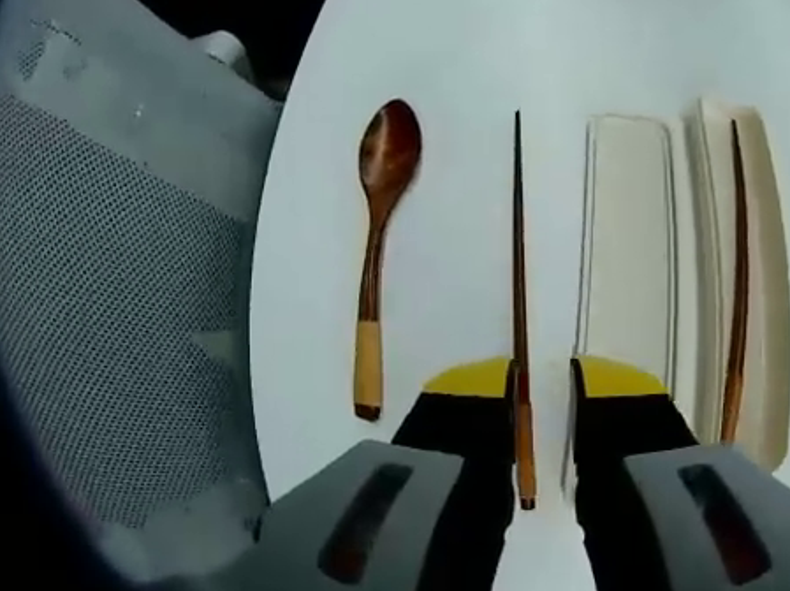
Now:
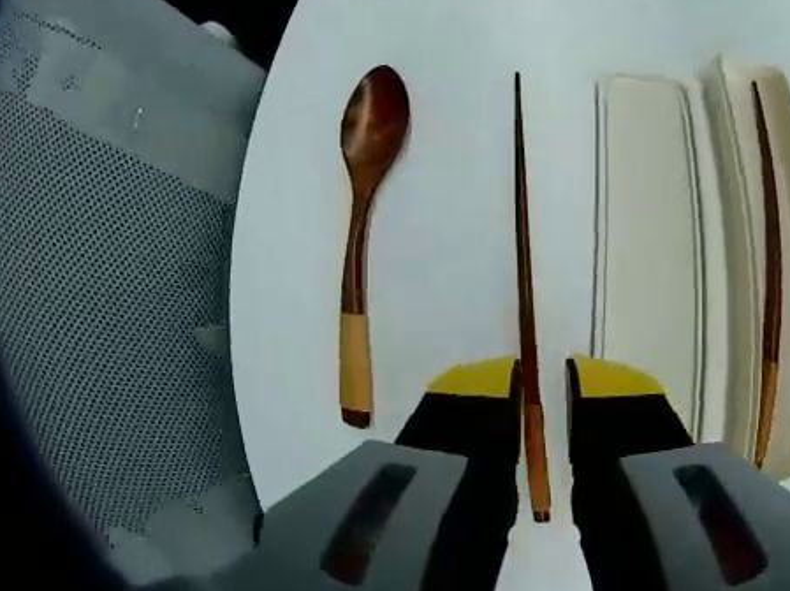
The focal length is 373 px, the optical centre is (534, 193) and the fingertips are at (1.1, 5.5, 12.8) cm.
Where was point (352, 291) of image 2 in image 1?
[369, 301]
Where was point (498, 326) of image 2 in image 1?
[493, 332]
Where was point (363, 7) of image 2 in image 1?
[376, 39]
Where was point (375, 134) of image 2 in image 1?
[390, 163]
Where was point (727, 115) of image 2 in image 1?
[704, 153]
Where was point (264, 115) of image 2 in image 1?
[282, 143]
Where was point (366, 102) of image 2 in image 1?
[383, 133]
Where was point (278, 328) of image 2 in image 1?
[297, 334]
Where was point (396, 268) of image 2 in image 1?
[408, 283]
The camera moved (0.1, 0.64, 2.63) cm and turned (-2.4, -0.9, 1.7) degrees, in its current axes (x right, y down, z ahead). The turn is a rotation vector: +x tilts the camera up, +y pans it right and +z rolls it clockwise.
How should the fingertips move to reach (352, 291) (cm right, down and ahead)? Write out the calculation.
Match in image 1: (369, 301)
Lens distortion: large, but it has little effect on this depth
Without the rotation = (369, 301) rotated by (2.4, 0.9, -1.7) degrees = (381, 288)
Disparity in x = 381 - 352 = 29 px
Pixels from centre = 381 - 534 = -153 px
Depth = (focal length * move right - pixels from centre * move ahead) / disparity = (373 * 0.1 - (-153) * 2.63) / 29 = (37.3 - (-402.39)) / 29 = 439.69 / 29 = 15.2 cm
Right of the camera ~ -8.4 cm
Down from the camera ~ 4.4 cm
Offset = (right, down, depth) - fingertips = (-8.4, 4.4, 15.2) - (1.1, 5.5, 12.8) = (-9.5, -1.1, 2.4) cm
Between the fingers? no
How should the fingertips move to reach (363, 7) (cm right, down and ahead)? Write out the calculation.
Match in image 1: (376, 39)
Lens distortion: too large to triangulate
Depth by eye ~ 22.7 cm
Right of the camera ~ -12.5 cm
Down from the camera ~ -13.6 cm
Offset = (right, down, depth) - fingertips = (-12.5, -13.6, 22.7) - (1.1, 5.5, 12.8) = (-13.6, -19.1, 9.9) cm
Between the fingers? no
